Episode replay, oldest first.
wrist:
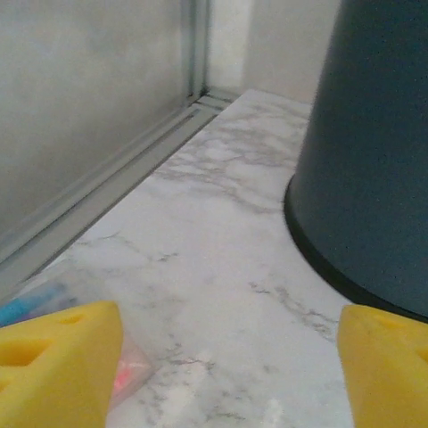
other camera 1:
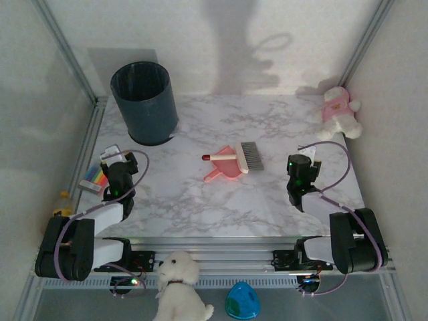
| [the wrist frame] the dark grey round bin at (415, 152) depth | 0.18 metres |
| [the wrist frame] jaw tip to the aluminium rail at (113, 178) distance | 0.29 metres |
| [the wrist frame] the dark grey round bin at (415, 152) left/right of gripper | right |
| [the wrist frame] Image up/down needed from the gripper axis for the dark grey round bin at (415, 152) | up |
